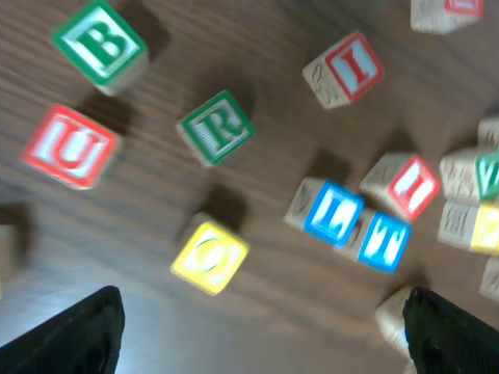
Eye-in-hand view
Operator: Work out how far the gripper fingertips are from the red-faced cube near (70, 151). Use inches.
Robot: 4.5 in
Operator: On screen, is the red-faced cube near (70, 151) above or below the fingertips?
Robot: above
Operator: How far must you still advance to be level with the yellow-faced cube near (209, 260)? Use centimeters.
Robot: 6.9 cm
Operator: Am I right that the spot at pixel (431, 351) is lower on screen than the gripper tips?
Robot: yes
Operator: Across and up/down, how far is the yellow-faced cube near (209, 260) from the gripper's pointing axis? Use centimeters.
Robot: 2.6 cm left, 3.8 cm down
